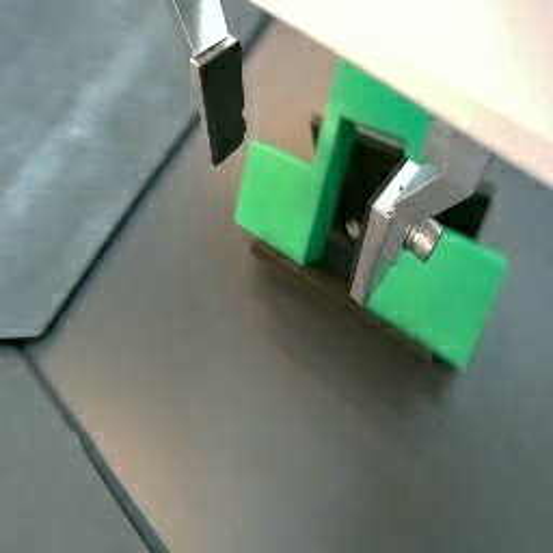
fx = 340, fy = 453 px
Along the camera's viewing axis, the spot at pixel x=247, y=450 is 0.214 metres out.
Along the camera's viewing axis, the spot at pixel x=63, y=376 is 0.270 metres out.
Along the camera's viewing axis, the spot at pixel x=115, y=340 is 0.271 metres out.
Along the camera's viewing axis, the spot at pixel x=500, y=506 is 0.173 metres out.
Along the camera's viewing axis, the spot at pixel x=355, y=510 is 0.188 metres out.
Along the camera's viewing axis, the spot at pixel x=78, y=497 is 0.210 metres out.
